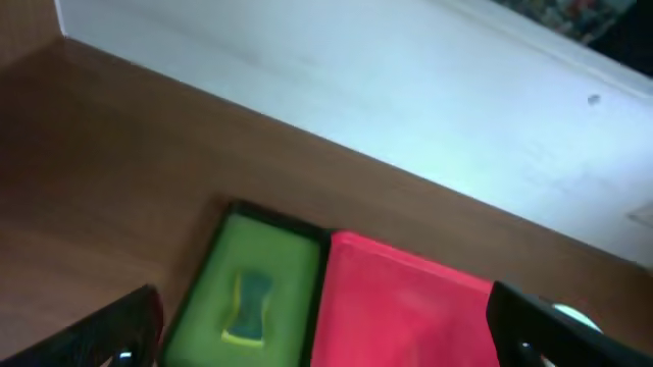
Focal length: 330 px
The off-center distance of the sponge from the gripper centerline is 4.5in to the left.
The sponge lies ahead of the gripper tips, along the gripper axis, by 9.7in.
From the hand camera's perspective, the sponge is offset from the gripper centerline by 12.0in down.
